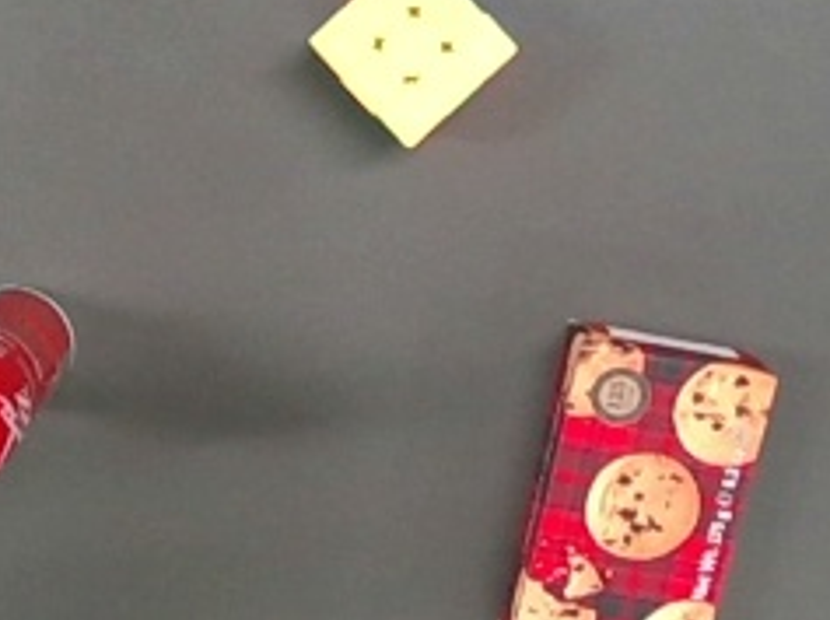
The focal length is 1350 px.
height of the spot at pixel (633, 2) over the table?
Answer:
Roughly 0.000 meters.
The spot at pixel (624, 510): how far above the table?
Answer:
Roughly 0.040 meters.
